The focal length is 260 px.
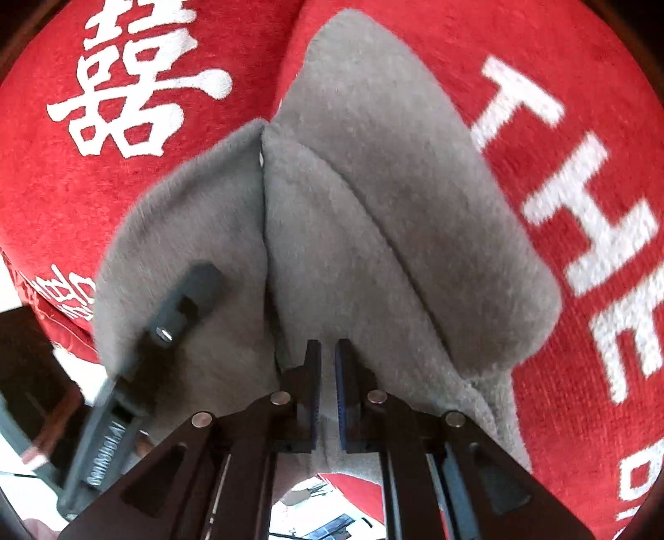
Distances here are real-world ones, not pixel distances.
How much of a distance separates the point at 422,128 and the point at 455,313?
2.60 inches

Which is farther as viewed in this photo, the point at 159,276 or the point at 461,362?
the point at 159,276

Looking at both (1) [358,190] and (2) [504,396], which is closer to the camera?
(2) [504,396]

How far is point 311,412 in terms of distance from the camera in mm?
78

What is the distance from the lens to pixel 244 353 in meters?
0.134

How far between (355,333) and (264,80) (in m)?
0.217

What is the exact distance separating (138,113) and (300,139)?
15.1cm

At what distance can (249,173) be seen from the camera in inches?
6.06

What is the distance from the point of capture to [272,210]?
0.148 meters

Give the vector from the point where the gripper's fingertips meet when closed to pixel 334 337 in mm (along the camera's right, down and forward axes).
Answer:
(3, -10, -12)

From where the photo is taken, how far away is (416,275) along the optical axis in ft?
0.291

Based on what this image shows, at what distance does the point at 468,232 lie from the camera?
7.0 cm

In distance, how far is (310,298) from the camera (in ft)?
0.418

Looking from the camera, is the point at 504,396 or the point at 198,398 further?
the point at 198,398

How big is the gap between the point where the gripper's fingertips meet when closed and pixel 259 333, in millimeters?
42

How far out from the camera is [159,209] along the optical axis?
0.394 ft

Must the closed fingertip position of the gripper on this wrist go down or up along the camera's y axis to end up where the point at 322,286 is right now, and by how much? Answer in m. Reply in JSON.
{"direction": "up", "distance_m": 0.034}

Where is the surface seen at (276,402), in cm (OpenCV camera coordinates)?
(-1.7, 4.2, 8.0)

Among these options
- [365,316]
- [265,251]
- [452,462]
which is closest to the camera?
[452,462]

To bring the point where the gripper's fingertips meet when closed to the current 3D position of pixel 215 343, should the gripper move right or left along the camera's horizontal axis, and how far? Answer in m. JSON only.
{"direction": "left", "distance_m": 0.062}

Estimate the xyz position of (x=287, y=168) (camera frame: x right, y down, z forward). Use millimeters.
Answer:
(-22, -64, 134)

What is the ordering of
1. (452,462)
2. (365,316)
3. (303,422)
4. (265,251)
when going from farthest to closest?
(265,251) → (365,316) → (303,422) → (452,462)

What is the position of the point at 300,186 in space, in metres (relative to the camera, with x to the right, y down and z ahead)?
(-0.014, -0.050, 0.128)

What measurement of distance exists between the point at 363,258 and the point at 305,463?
4.69 inches

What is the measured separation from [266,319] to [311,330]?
1.48 inches

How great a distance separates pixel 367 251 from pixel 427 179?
0.124 ft

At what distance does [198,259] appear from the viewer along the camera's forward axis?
0.133m
